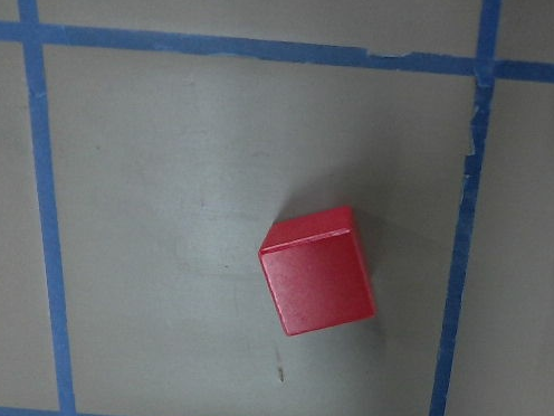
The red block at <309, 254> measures 1.9 in across.
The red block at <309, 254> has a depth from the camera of 10.0 in.
